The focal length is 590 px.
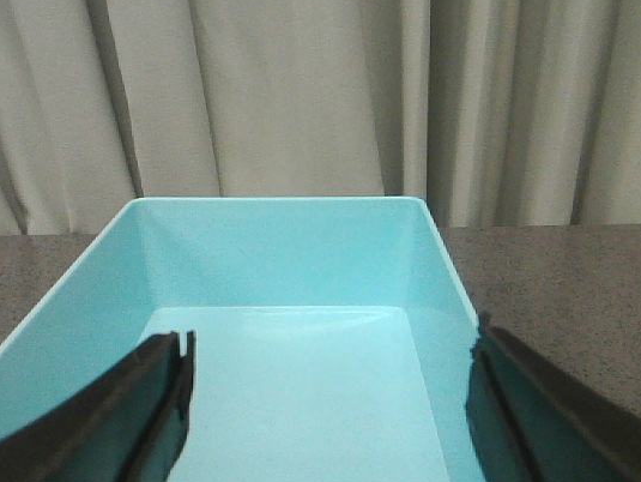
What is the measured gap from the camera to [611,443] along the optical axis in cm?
7.1

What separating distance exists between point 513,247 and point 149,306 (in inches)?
14.81

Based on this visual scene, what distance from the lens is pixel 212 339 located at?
0.474 meters

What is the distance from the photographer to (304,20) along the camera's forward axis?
1.899 feet

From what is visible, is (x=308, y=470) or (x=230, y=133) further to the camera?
(x=230, y=133)

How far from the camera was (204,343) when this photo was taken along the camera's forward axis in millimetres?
469

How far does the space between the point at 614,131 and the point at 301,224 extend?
0.411m

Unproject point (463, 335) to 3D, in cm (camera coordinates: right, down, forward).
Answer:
(7.6, 5.0, 31.4)

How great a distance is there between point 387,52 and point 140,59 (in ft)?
0.826

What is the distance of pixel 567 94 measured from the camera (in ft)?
2.055

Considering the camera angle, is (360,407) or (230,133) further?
(230,133)

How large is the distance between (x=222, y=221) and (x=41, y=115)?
282 mm

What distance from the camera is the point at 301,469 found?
13.82 inches

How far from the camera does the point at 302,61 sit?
59.8cm

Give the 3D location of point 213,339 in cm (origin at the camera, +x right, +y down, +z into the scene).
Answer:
(-8.6, 7.9, 47.4)

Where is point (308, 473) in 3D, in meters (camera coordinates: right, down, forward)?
(-0.007, 0.136, 0.349)

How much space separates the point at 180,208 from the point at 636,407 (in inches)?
14.29

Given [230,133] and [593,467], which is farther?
[230,133]

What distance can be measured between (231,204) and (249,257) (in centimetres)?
4.9

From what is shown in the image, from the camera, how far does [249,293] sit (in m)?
0.512

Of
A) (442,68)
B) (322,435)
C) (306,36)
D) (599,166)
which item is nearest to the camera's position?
(322,435)

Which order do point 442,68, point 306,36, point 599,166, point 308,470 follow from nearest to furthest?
point 308,470
point 306,36
point 442,68
point 599,166

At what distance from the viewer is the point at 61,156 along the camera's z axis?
2.050 feet
